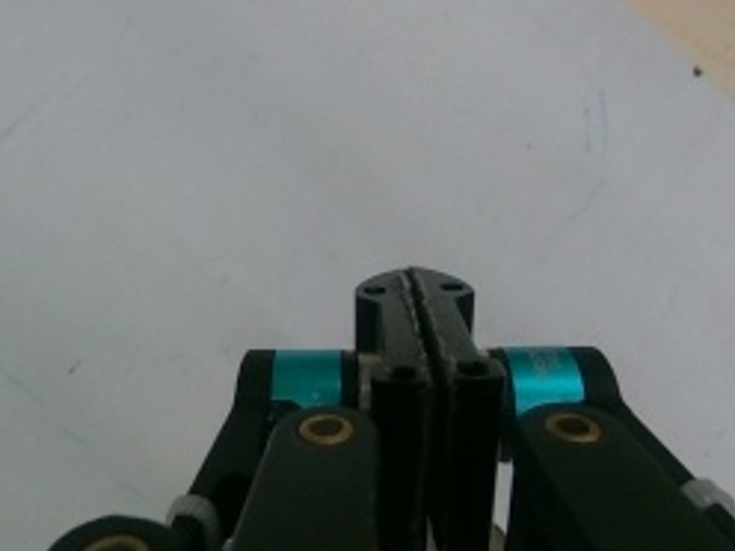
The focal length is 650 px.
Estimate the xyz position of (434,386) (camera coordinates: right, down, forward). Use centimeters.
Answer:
(0.8, 1.4, 8.2)

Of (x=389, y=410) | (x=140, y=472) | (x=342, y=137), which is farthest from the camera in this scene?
(x=342, y=137)

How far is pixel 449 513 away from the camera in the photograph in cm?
8.0

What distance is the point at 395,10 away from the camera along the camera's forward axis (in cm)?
19.8

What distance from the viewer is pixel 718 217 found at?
0.660 ft

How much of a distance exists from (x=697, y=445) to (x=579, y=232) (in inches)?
2.77

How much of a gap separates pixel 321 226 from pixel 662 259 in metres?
0.102

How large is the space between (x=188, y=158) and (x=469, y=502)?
0.133 m

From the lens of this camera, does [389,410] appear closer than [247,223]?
Yes

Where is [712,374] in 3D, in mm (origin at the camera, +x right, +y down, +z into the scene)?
(101, 29, 192)

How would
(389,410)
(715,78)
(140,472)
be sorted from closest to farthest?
(389,410) < (140,472) < (715,78)

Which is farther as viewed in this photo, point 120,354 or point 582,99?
point 582,99

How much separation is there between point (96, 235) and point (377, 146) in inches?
3.26

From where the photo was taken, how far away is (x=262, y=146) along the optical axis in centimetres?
18.4

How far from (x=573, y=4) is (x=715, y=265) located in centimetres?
9.2

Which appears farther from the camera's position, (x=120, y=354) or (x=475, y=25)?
(x=475, y=25)

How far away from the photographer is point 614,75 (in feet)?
0.672

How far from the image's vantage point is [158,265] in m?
0.173

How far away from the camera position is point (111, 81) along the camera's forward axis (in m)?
0.181

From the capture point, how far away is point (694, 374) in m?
0.191

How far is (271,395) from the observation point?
0.274 feet

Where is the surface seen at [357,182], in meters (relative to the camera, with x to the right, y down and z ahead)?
(-0.003, -0.027, 0.186)

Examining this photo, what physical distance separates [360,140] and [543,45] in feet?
0.217
